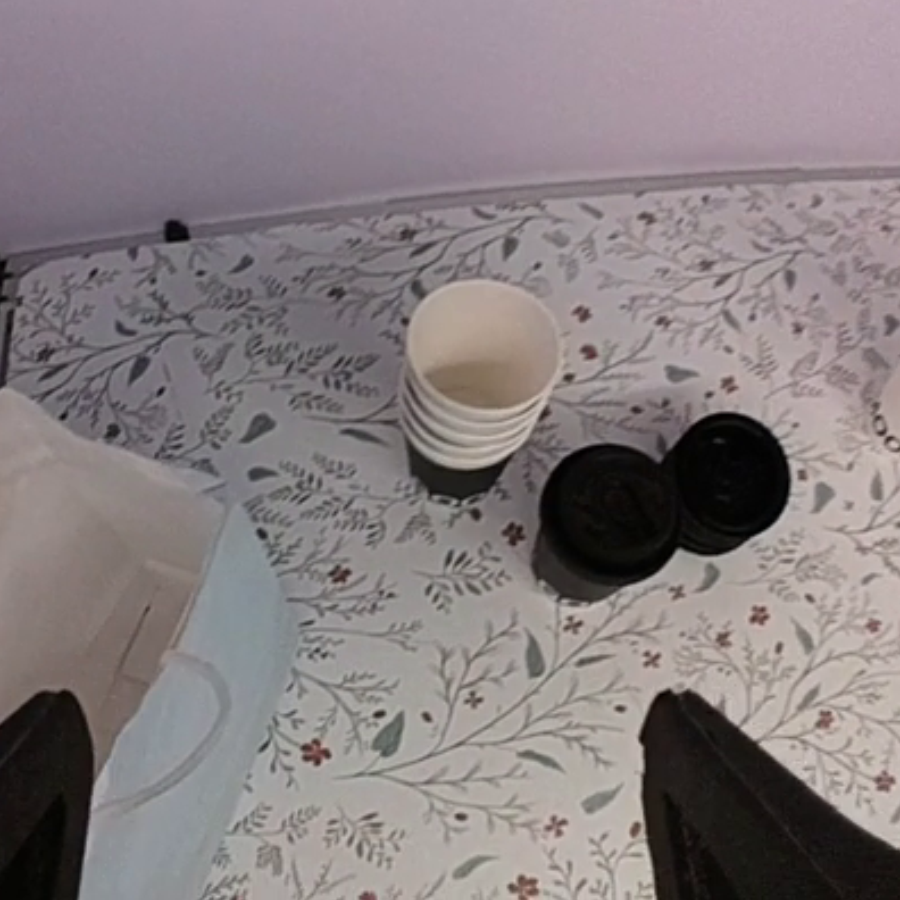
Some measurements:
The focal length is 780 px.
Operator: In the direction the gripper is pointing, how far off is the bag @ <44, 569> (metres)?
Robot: 0.233 m
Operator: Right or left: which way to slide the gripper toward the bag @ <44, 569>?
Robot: left
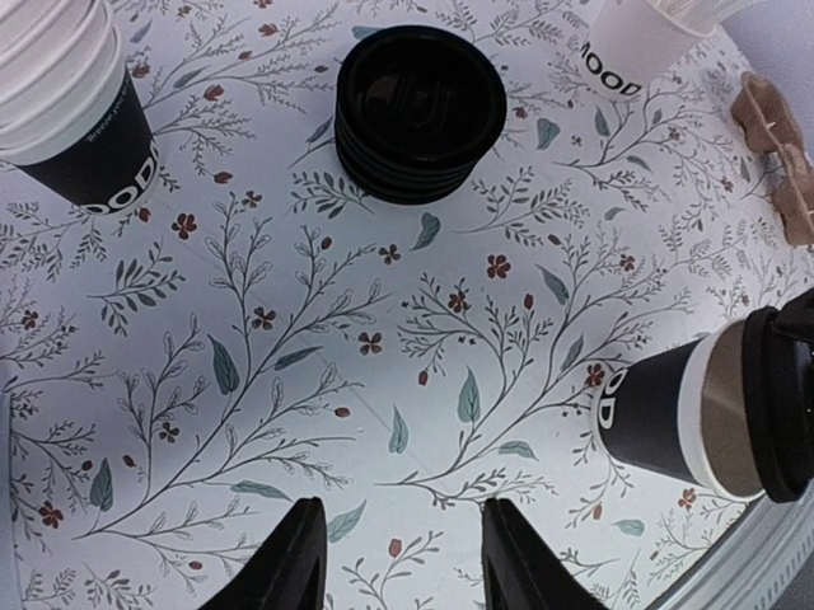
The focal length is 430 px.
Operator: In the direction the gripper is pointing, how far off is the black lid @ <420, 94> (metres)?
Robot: 0.186 m
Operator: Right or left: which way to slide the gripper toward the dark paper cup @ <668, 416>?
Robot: right
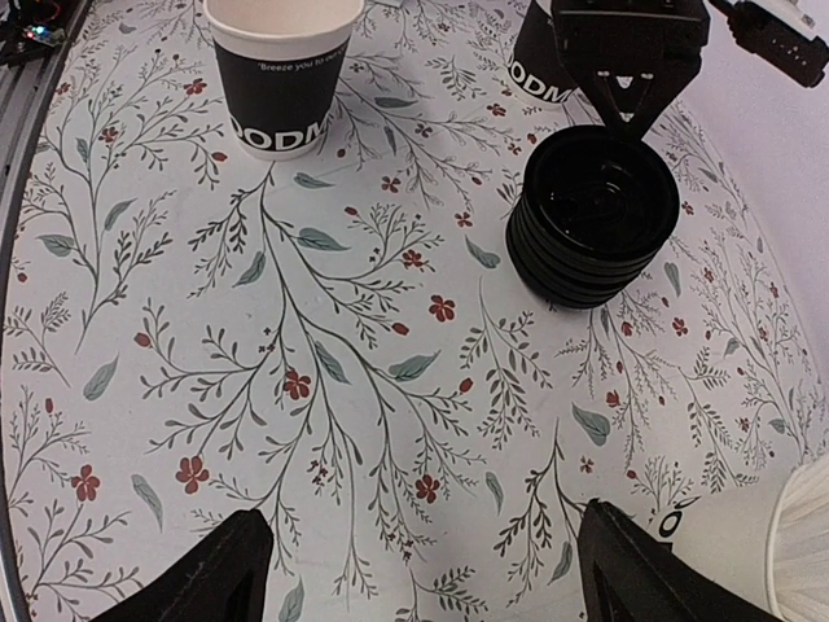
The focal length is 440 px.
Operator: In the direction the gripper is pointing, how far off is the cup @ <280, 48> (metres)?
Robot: 0.155 m
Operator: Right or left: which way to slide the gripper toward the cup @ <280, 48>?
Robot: left
